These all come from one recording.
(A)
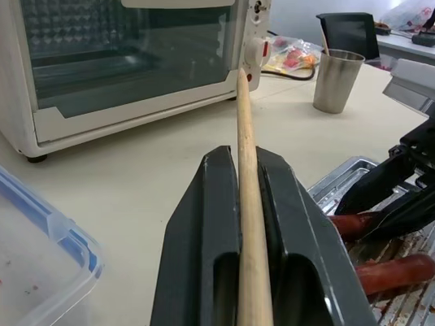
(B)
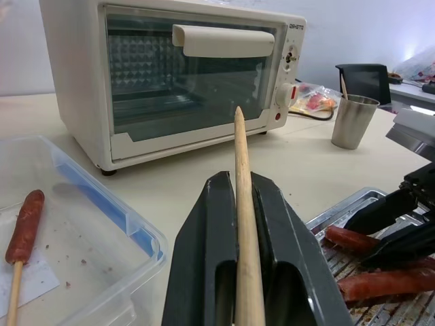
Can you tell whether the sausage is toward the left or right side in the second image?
Left.

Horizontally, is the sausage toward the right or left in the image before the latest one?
Right.

